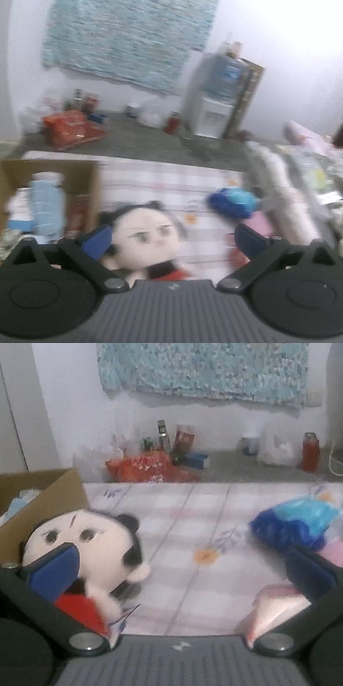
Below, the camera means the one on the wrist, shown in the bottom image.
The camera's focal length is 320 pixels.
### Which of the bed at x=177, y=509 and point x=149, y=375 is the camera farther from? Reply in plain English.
Point x=149, y=375, by depth.

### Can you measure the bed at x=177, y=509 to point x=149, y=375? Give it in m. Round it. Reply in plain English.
About 1.4 m, straight-line.

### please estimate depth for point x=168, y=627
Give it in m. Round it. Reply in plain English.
The depth is 0.4 m.

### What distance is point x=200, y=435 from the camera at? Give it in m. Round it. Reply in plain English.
Approximately 1.9 m.

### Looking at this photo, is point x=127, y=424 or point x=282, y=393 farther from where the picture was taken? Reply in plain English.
It's point x=127, y=424.

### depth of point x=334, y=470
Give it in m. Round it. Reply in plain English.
It's about 1.5 m away.

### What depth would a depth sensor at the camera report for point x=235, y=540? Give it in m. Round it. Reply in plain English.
Approximately 0.5 m.

